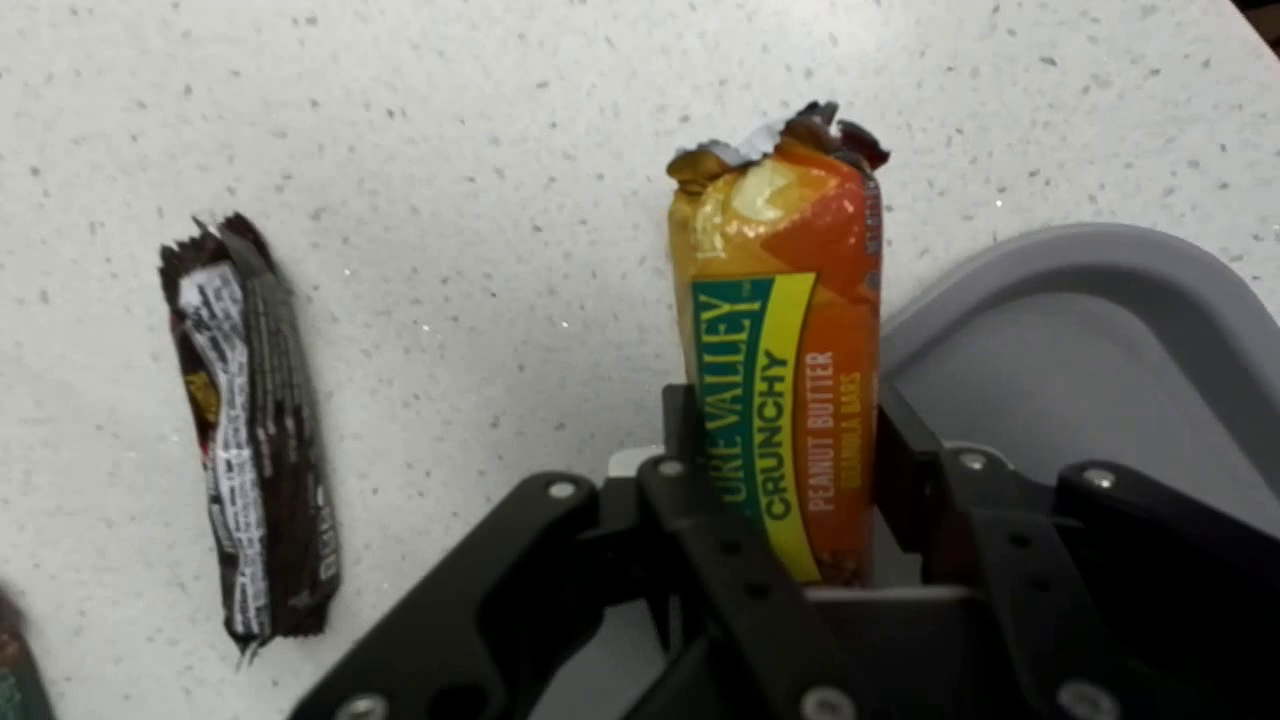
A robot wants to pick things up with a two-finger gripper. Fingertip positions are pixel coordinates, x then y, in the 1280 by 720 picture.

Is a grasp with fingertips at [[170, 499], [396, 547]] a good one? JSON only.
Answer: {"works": true}

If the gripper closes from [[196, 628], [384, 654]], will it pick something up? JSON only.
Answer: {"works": false, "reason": "slips"}

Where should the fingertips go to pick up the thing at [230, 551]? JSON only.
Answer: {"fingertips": [[189, 439], [351, 442]]}

